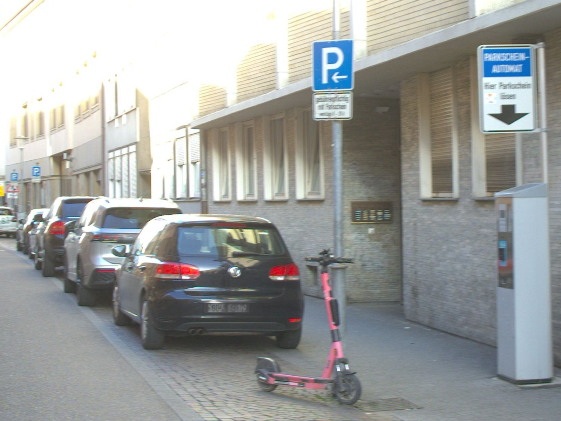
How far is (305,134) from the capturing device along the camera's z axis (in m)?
20.0

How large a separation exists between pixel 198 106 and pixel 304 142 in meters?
8.08

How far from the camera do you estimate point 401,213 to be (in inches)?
705

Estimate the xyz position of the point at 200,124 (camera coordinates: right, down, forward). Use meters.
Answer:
(-1.84, -1.97, 27.59)

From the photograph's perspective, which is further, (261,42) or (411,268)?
(261,42)

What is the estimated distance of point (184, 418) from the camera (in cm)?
892

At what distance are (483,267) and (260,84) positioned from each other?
8.87 metres

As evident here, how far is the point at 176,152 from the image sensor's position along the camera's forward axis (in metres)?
30.4

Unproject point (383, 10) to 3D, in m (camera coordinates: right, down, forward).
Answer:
(1.24, -2.39, 14.47)

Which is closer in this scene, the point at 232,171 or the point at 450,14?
the point at 450,14

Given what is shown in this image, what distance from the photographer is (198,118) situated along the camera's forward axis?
27.7 m

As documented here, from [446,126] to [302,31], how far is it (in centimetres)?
427

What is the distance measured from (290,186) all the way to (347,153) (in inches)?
141

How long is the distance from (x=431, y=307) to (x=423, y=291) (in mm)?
396

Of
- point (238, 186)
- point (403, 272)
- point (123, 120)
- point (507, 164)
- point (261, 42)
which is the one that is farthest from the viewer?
point (123, 120)

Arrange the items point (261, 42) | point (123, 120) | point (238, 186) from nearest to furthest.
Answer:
point (261, 42)
point (238, 186)
point (123, 120)

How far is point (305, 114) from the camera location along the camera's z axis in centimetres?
1994

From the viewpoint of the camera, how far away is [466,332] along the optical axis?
13.6 metres

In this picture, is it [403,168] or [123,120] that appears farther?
[123,120]

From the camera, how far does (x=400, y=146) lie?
17884 mm

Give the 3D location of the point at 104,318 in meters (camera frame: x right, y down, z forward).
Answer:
(-2.40, 1.45, 16.35)

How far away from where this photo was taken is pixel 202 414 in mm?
9086

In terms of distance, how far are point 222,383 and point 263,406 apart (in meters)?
1.20
